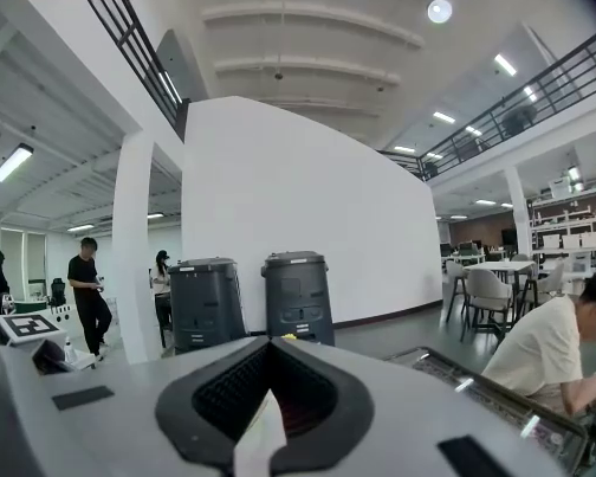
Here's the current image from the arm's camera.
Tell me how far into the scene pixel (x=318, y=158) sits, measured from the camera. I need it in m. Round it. 2.38 m
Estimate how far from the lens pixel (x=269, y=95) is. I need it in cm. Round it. 464 cm
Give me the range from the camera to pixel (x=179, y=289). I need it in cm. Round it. 119 cm
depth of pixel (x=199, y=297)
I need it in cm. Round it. 121 cm
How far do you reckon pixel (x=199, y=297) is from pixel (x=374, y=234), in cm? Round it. 226 cm
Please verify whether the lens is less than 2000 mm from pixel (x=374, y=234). no
